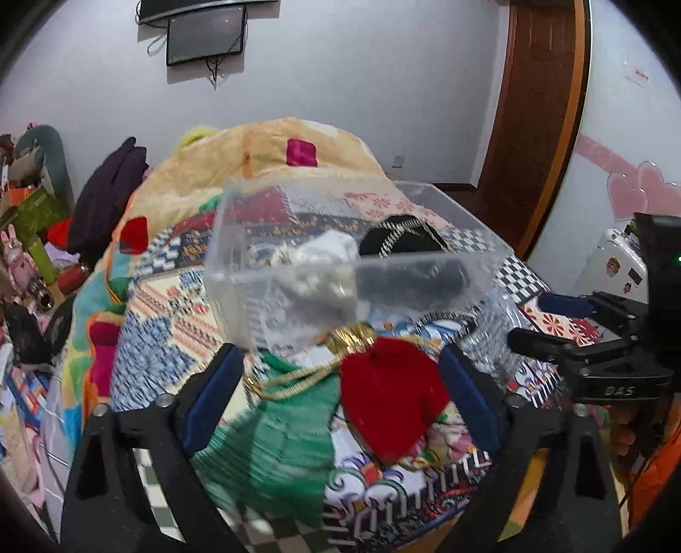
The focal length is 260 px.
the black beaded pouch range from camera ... 9 inches
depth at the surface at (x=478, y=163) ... 77 inches
